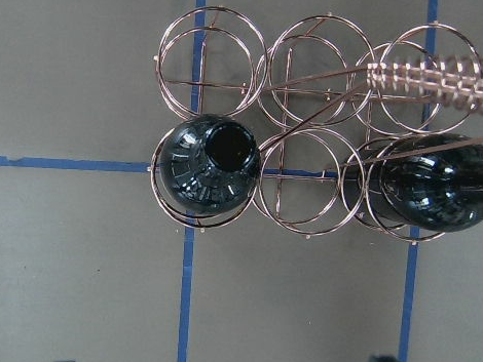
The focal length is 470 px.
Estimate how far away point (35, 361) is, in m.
0.50
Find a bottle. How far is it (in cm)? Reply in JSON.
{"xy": [210, 153], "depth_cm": 23.5}
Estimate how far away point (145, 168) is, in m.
0.49
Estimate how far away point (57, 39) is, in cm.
47.4
